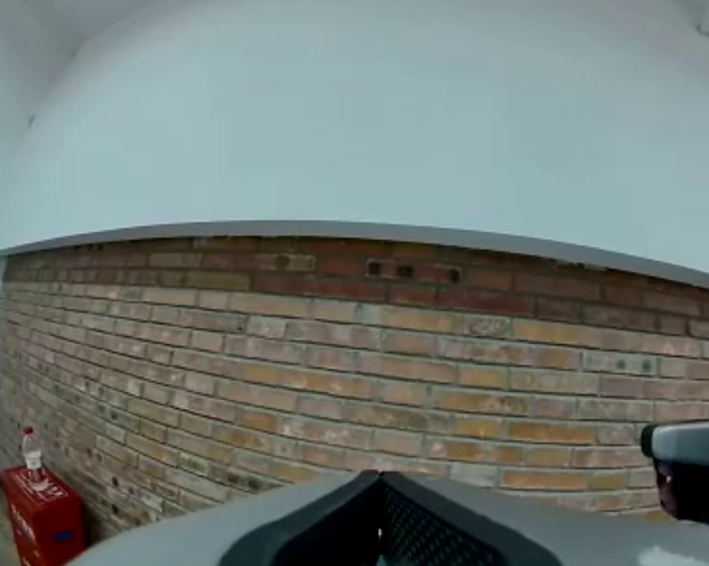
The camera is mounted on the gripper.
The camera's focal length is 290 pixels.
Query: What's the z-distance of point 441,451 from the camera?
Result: 57.4 cm
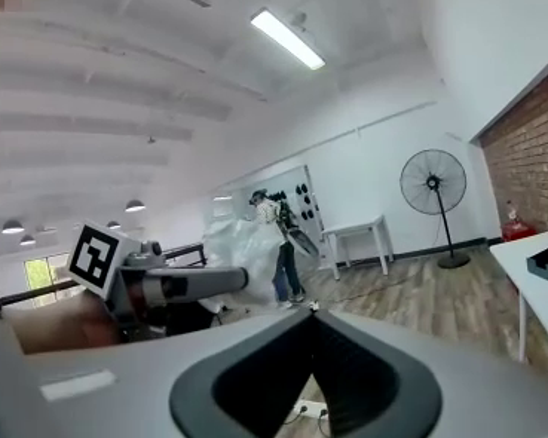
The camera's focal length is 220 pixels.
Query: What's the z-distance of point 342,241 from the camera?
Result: 362.3 cm
